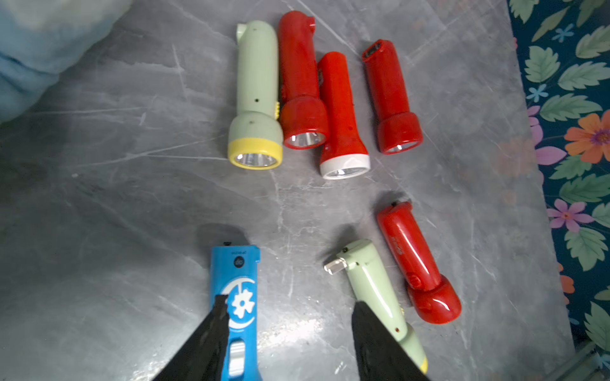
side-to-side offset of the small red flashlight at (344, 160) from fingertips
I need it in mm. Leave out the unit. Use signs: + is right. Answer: 44
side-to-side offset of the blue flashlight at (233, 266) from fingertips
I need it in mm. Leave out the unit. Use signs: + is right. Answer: -44
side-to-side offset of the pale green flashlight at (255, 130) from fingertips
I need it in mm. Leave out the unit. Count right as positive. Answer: -30
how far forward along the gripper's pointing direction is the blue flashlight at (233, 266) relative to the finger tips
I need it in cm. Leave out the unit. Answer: 5.1
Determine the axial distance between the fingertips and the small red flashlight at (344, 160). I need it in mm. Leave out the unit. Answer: 122
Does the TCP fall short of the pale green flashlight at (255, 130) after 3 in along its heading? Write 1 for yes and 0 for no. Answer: 1
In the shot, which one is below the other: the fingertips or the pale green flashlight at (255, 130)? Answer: the fingertips
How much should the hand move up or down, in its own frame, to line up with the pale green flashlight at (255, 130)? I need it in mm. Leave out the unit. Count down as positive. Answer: -54
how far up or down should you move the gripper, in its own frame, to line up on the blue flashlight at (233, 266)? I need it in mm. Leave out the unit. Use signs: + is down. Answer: 26
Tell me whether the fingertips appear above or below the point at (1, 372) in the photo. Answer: above
